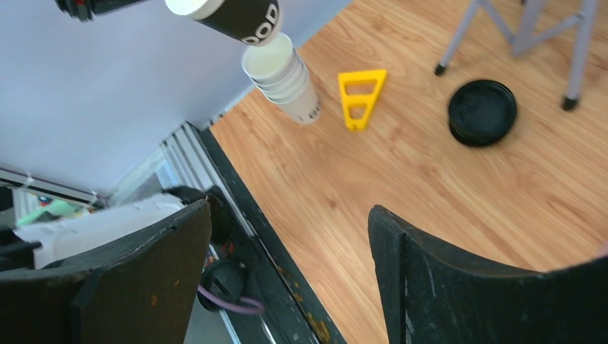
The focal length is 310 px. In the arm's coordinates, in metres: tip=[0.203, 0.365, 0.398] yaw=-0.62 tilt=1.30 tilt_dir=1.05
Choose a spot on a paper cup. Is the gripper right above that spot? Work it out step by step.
Paper cup: at (267, 61)
Spot straight below the gripper: (386, 272)
Offset right in the image ≈ -0.127 m
Offset up in the image ≈ 0.305 m
Image right, in the arm's axes = (cos(yaw), sin(yaw)) = (cos(-0.62), sin(-0.62)) = (0.814, -0.581)
Image up, in the arm's axes = (-sin(yaw), cos(yaw)) = (0.581, 0.814)
Move = offset right · image right + offset up · image up = -0.127 · (0.814, -0.581) + 0.305 · (0.581, 0.814) = (0.074, 0.322) m
New position = tip + move = (0.203, 0.365) + (0.074, 0.322) = (0.277, 0.687) m
Distance to move = √(0.074² + 0.322²) = 0.330 m
Lined up (within 0.02 m)? 0.330 ≥ 0.02, so no
